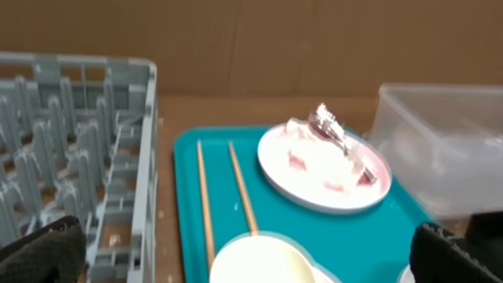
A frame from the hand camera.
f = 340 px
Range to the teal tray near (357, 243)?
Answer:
Its depth is about 387 millimeters.
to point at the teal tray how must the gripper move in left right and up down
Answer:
The move is 123 millimeters right and 230 millimeters down.
